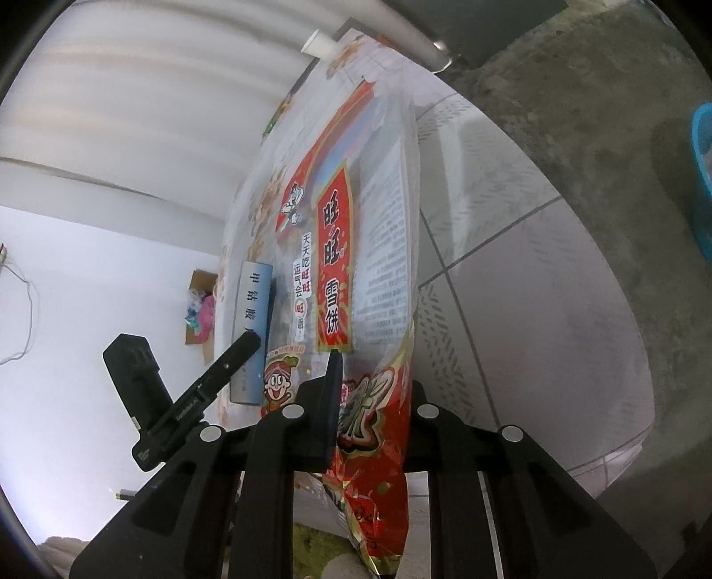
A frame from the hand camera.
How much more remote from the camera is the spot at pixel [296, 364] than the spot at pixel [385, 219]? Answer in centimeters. 4.4 cm
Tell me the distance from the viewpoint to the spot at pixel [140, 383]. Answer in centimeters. 15.6 cm
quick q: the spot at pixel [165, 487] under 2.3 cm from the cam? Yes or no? no
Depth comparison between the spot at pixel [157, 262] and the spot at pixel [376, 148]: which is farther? the spot at pixel [157, 262]
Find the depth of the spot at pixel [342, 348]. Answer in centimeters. 13.1 cm
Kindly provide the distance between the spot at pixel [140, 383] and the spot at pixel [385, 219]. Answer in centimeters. 21.5 cm
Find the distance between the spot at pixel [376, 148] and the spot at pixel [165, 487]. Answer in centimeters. 17.3 cm
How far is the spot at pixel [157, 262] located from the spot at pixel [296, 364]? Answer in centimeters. 131.0 cm
